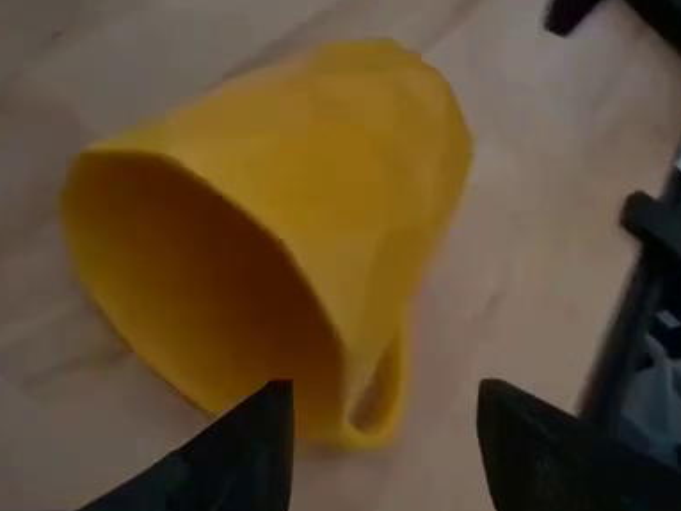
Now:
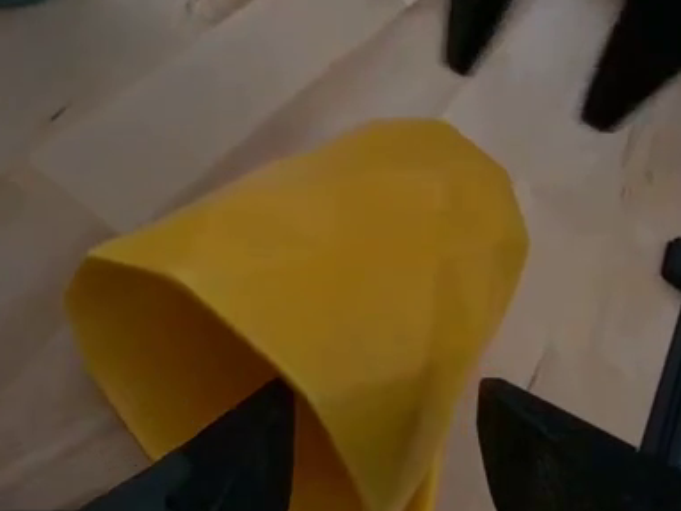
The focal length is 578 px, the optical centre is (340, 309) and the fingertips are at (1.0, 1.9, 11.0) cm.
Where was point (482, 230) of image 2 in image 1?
[432, 133]
